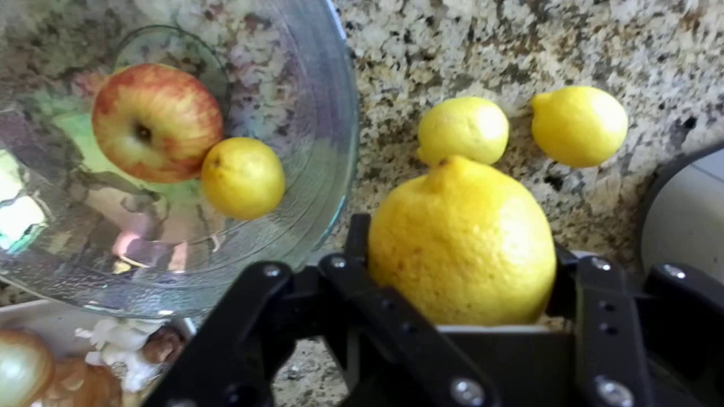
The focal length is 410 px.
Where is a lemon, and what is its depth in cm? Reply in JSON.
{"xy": [461, 254], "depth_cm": 11.5}
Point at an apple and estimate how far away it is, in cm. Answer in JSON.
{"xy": [155, 121], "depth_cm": 26.3}
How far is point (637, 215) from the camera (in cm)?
37.3
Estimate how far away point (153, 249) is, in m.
0.349
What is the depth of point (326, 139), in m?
0.278
